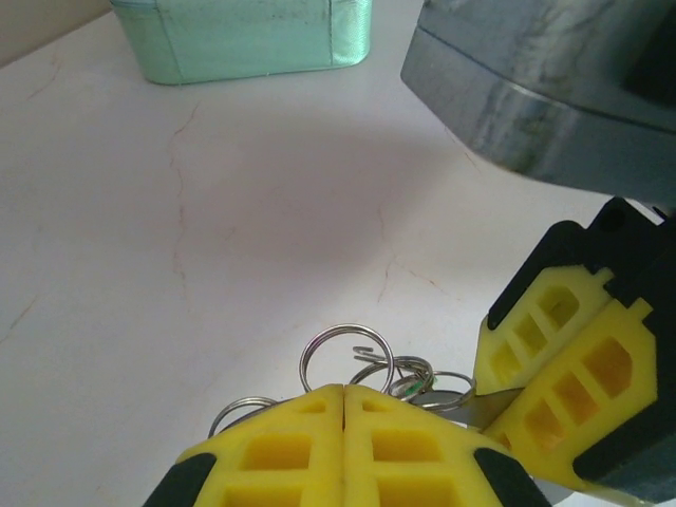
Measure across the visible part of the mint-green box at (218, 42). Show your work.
Actual size ≈ 23.8 cm
Edges: (130, 42), (369, 42)
Size in pixels = 369 − 130 = 239 px
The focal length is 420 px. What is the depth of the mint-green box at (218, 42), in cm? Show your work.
Depth = focal length × actual size / size in pixels = 420 × 23.8 / 239 = 41.8 cm
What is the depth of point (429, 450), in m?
0.07
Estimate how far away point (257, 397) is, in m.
0.27
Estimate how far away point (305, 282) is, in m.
0.31
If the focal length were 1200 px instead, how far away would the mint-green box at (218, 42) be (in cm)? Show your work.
Depth = focal length × actual size / size in pixels = 1200 × 23.8 / 239 = 119.5 cm
